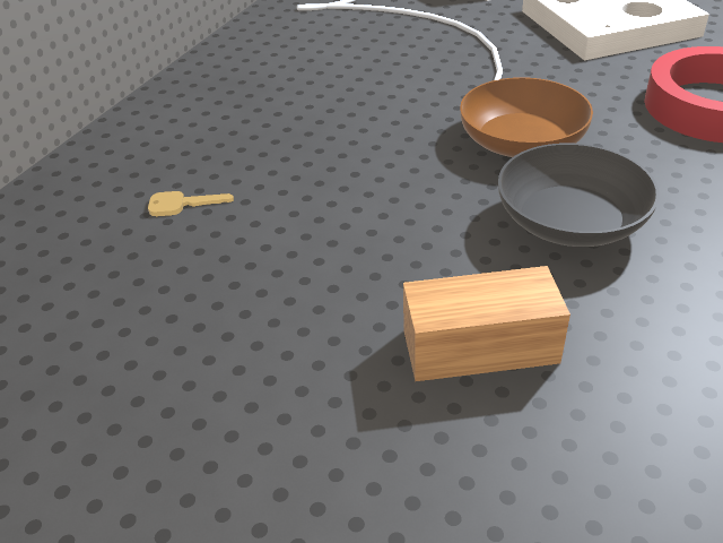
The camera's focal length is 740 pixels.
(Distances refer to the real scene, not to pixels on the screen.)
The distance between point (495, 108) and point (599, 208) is 0.14 metres.
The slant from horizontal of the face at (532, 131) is 0 deg.
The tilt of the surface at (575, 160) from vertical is 30 deg.
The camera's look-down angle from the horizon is 41 deg.
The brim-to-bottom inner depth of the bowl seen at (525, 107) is 0.02 metres.
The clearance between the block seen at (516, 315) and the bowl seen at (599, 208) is 0.04 metres.
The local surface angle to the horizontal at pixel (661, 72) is 0 deg.
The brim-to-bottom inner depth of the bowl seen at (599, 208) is 0.02 metres.
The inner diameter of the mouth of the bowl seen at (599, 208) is 0.09 metres.
